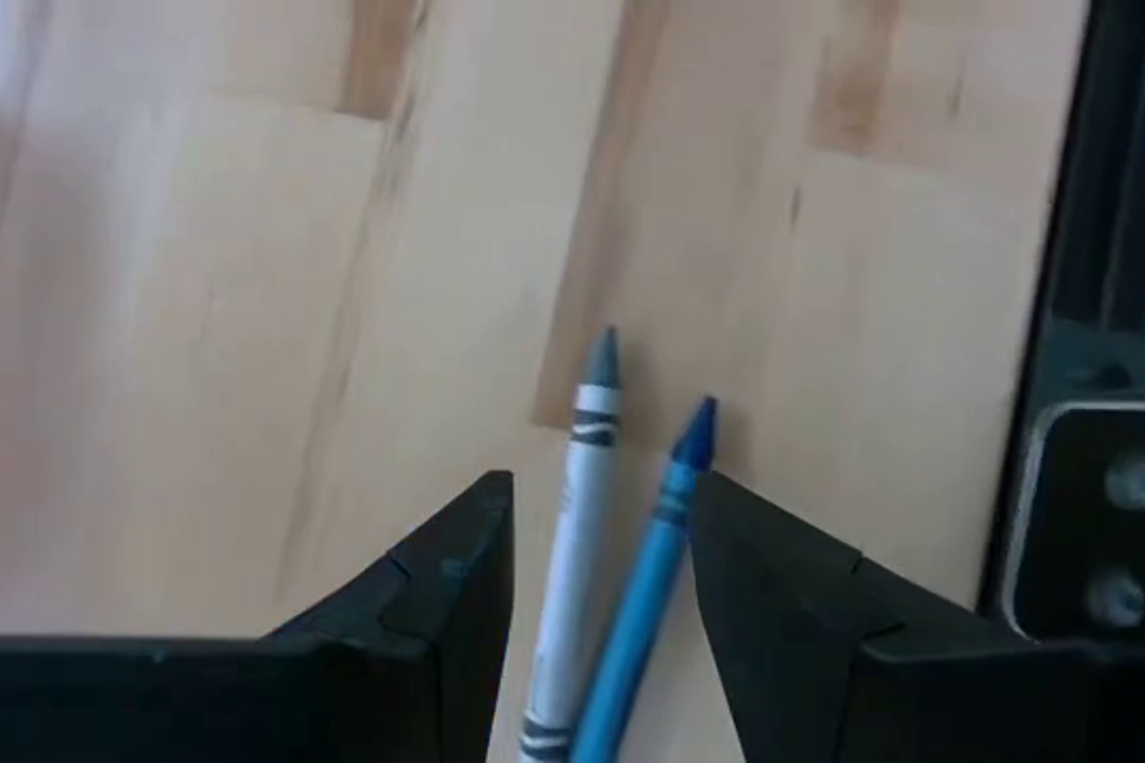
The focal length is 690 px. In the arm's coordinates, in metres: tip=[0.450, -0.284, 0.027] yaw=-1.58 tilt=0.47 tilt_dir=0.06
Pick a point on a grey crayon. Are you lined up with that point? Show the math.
Grey crayon: at (575, 554)
Going straight down, the gripper lands at: (604, 499)
Error right in the picture ≈ -0.006 m
Error up in the picture ≈ -0.011 m
Picture right, in the arm's axes = (cos(yaw), sin(yaw)) = (cos(-1.58), sin(-1.58)) = (-0.009, -1.000)
Picture up, in the arm's axes = (-sin(yaw), cos(yaw)) = (1.000, -0.009)
Move = error right × picture right + error up × picture up = -0.006 × (-0.009, -1.000) + (-0.011) × (1.000, -0.009) = (-0.011, 0.006) m
New position = tip + move = (0.450, -0.284) + (-0.011, 0.006) = (0.439, -0.278) m
Length of the move = √((-0.011)² + 0.006²) = 0.013 m
Lined up (within 0.02 m)? 0.013 < 0.02, so yes
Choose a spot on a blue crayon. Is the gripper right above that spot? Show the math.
Blue crayon: at (654, 556)
Going straight down, the gripper lands at: (604, 499)
Error right in the picture ≈ 0.010 m
Error up in the picture ≈ -0.011 m
Picture right, in the arm's axes = (cos(yaw), sin(yaw)) = (cos(-1.58), sin(-1.58)) = (-0.009, -1.000)
Picture up, in the arm's axes = (-sin(yaw), cos(yaw)) = (1.000, -0.009)
Move = error right × picture right + error up × picture up = 0.010 × (-0.009, -1.000) + (-0.011) × (1.000, -0.009) = (-0.011, -0.010) m
New position = tip + move = (0.450, -0.284) + (-0.011, -0.010) = (0.439, -0.294) m
Length of the move = √((-0.011)² + (-0.010)²) = 0.015 m
Lined up (within 0.02 m)? 0.015 < 0.02, so yes
